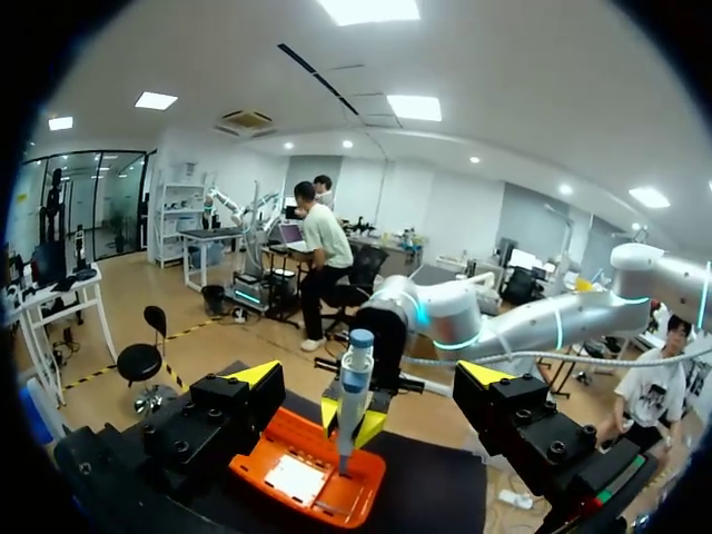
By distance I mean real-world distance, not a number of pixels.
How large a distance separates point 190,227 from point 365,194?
3783 millimetres

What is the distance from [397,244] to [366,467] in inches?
141.76

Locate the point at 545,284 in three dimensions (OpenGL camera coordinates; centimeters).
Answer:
(330.1, -11.4, -346.6)

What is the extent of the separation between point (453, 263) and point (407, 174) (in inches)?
94.73

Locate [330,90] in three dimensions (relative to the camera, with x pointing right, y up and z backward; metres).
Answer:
(-0.412, 2.135, -2.042)

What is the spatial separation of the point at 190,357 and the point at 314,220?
1.53 metres

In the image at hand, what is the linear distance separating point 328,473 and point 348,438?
253mm

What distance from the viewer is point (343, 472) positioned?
0.23 meters

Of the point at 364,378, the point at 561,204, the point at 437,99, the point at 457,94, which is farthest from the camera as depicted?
the point at 561,204

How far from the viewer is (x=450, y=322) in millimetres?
370

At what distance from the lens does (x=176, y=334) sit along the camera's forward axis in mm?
1613

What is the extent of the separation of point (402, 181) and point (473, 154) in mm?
1749

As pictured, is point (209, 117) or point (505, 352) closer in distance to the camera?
point (505, 352)

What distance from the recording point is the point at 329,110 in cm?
269.4

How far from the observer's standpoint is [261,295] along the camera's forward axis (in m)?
2.27

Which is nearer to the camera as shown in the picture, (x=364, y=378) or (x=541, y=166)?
(x=364, y=378)

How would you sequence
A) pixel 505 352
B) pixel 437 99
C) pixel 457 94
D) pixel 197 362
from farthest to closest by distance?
pixel 437 99 → pixel 457 94 → pixel 197 362 → pixel 505 352

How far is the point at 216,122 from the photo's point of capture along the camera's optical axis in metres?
2.82

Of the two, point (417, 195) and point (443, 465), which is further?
point (417, 195)

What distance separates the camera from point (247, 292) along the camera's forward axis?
232.6 cm

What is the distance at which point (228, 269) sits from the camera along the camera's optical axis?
3528mm

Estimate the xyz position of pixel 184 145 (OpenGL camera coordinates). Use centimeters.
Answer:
(-341.7, 248.6, -287.4)

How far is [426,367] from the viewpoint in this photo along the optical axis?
1993 millimetres
